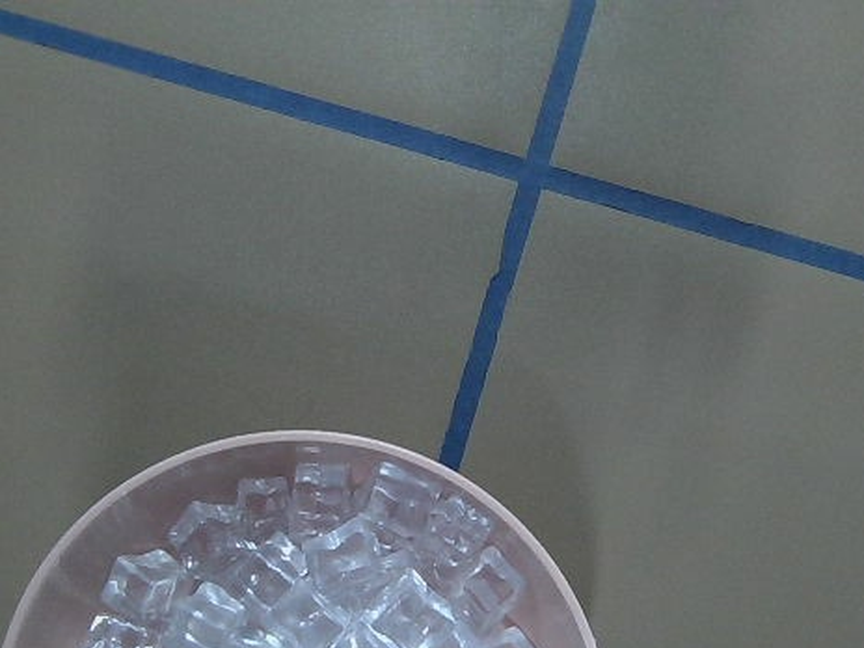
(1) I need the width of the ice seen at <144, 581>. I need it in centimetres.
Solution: 2.5cm
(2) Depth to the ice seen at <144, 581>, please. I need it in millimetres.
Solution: 324mm
